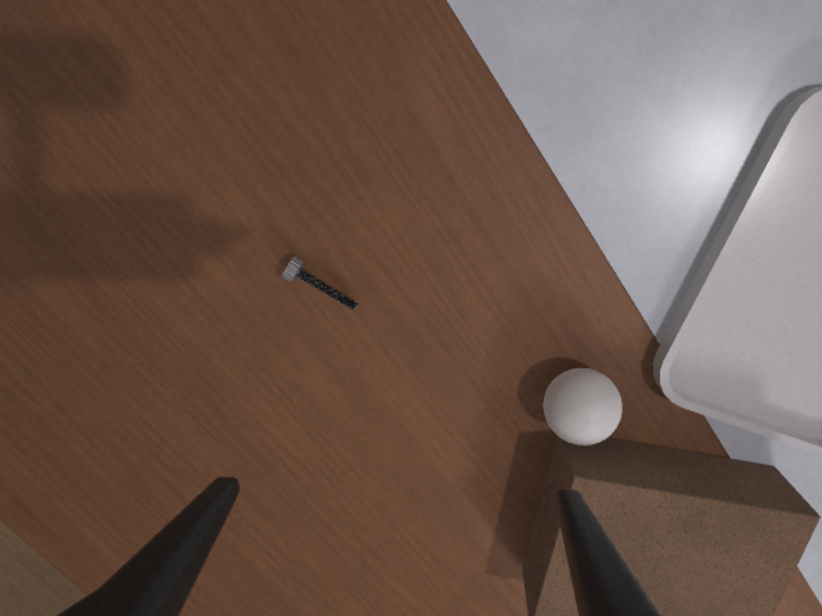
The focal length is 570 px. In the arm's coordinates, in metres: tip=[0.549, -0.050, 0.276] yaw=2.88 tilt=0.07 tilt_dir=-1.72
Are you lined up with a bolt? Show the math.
Bolt: at (309, 278)
Going straight down, the gripper lands at: (443, 236)
Gap right in the picture ~ -0.096 m
Gap up in the picture ~ -0.031 m
Picture right, in the arm's axes = (cos(yaw), sin(yaw)) = (cos(2.88), sin(2.88)) = (-0.966, 0.259)
Picture up, in the arm's axes = (-sin(yaw), cos(yaw)) = (-0.259, -0.966)
Move = gap right * picture right + gap up * picture up = -0.096 * (-0.966, 0.259) + (-0.031) * (-0.259, -0.966) = (0.101, 0.005) m
Goal = tip + move = (0.549, -0.050) + (0.101, 0.005) = (0.650, -0.045) m
Distance to move = sqrt(0.101**2 + 0.005**2) = 0.101 m
Lined up (within 0.02 m)? 0.101 >= 0.02, so no
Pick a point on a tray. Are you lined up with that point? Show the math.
Tray: at (795, 285)
Going straight down, the gripper lands at: (443, 236)
Gap right in the picture ~ 0.254 m
Gap up in the picture ~ -0.027 m
Picture right, in the arm's axes = (cos(yaw), sin(yaw)) = (cos(2.88), sin(2.88)) = (-0.966, 0.259)
Picture up, in the arm's axes = (-sin(yaw), cos(yaw)) = (-0.259, -0.966)
Move = gap right * picture right + gap up * picture up = 0.254 * (-0.966, 0.259) + (-0.027) * (-0.259, -0.966) = (-0.238, 0.092) m
Goal = tip + move = (0.549, -0.050) + (-0.238, 0.092) = (0.311, 0.042) m
Distance to move = sqrt((-0.238)**2 + 0.092**2) = 0.255 m
Lined up (within 0.02 m)? 0.255 >= 0.02, so no
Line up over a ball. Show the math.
Ball: at (583, 406)
Going straight down, the gripper lands at: (443, 236)
Gap right in the picture ~ 0.101 m
Gap up in the picture ~ -0.106 m
Picture right, in the arm's axes = (cos(yaw), sin(yaw)) = (cos(2.88), sin(2.88)) = (-0.966, 0.259)
Picture up, in the arm's axes = (-sin(yaw), cos(yaw)) = (-0.259, -0.966)
Move = gap right * picture right + gap up * picture up = 0.101 * (-0.966, 0.259) + (-0.106) * (-0.259, -0.966) = (-0.070, 0.129) m
Goal = tip + move = (0.549, -0.050) + (-0.070, 0.129) = (0.479, 0.079) m
Distance to move = sqrt((-0.070)**2 + 0.129**2) = 0.147 m
Already lined up (within 0.02 m)? 0.147 >= 0.02, so no
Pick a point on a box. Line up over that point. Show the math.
Box: at (676, 539)
Going straight down, the gripper lands at: (443, 236)
Gap right in the picture ~ 0.174 m
Gap up in the picture ~ -0.203 m
Picture right, in the arm's axes = (cos(yaw), sin(yaw)) = (cos(2.88), sin(2.88)) = (-0.966, 0.259)
Picture up, in the arm's axes = (-sin(yaw), cos(yaw)) = (-0.259, -0.966)
Move = gap right * picture right + gap up * picture up = 0.174 * (-0.966, 0.259) + (-0.203) * (-0.259, -0.966) = (-0.116, 0.241) m
Goal = tip + move = (0.549, -0.050) + (-0.116, 0.241) = (0.433, 0.191) m
Distance to move = sqrt((-0.116)**2 + 0.241**2) = 0.267 m
Already lined up (within 0.02 m)? 0.267 >= 0.02, so no
